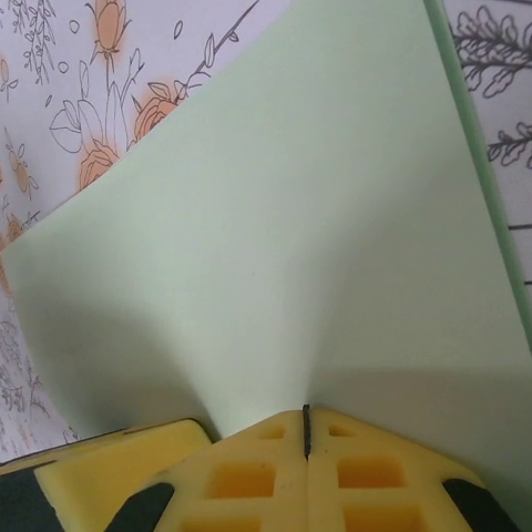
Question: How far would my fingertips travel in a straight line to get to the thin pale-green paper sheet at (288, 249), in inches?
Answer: 1.6 in

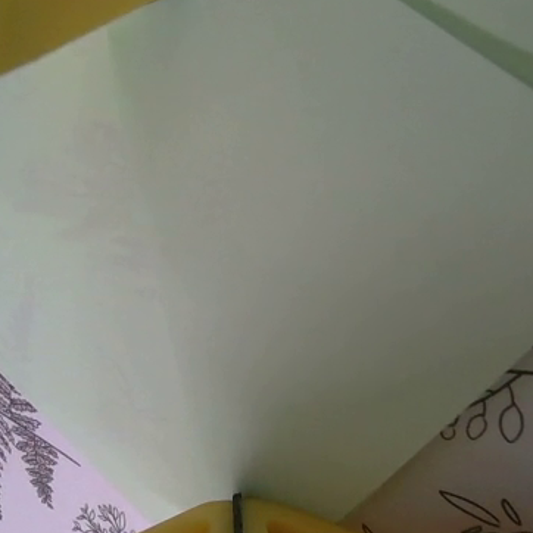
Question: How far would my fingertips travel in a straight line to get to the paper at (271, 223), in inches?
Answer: 1.9 in

